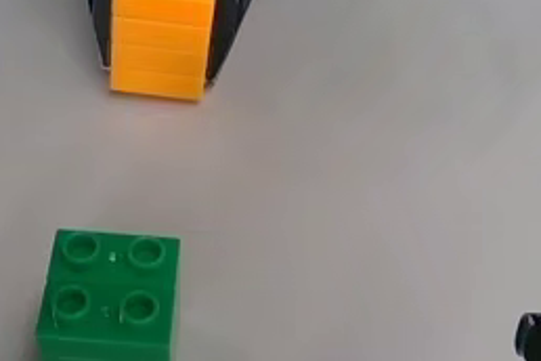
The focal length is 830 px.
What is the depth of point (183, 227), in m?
0.250
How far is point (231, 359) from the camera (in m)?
0.224
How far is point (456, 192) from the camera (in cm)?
26.0
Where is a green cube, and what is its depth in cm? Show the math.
Location: (105, 322)
Edges: (41, 314), (175, 326)
Size in pixels = sqrt((175 - 41)^2 + (326 - 314)^2) = 135 px
True size ≈ 3.0 cm
Distance = focal length * true size / size in pixels = 830 * 3.0 / 135 = 18.4 cm
